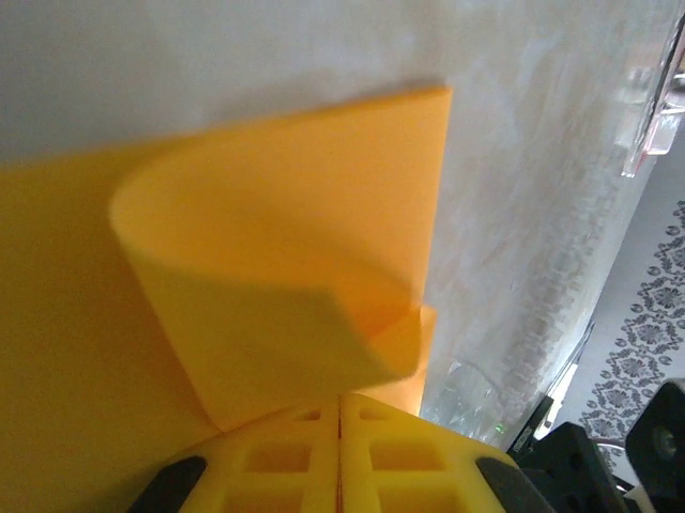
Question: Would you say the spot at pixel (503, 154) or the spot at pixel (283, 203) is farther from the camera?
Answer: the spot at pixel (503, 154)

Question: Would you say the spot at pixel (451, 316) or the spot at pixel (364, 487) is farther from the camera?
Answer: the spot at pixel (451, 316)

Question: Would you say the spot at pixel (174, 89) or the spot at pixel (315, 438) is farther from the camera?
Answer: the spot at pixel (315, 438)

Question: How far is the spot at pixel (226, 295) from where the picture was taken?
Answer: 0.061 m

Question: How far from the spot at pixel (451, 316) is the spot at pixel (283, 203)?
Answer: 0.092 m

